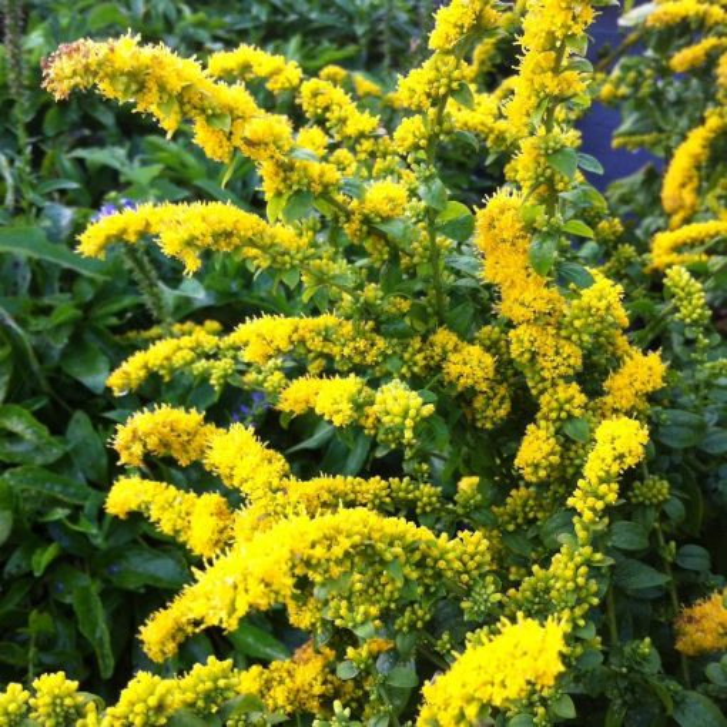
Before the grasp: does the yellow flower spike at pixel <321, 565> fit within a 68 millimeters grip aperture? yes
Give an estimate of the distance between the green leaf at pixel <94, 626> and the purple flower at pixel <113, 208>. 265 millimeters
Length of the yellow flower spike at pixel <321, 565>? 124 millimeters
